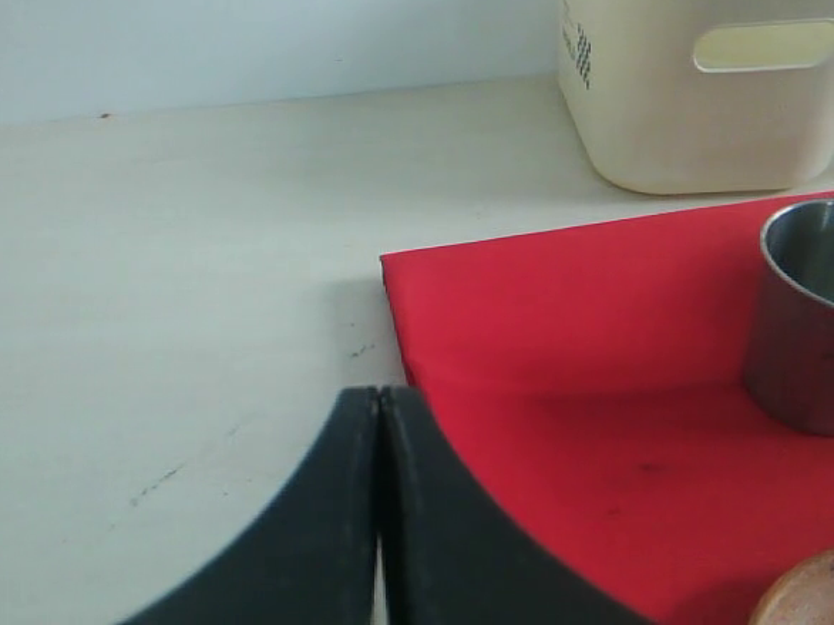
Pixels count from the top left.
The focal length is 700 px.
**Question:** L/R offset to the cup at <787, 372> from the tips? Tell me briefly.
**Answer:** For the cup at <787, 372>: 6.7 inches to the right.

**Question:** Test item: indicate whether the red cloth at <572, 355> is located left or right of the gripper. Tell me briefly.
**Answer:** That's right.

**Question:** Estimate how much forward motion is left before the fingertips draw even with the red cloth at <572, 355>. Tell me briefly.
**Answer:** Roughly 8.2 inches ahead of the tips.

**Question:** If the gripper moves 4 inches in the direction it points, is it still short of the cup at <787, 372>, or not?
**Answer:** yes

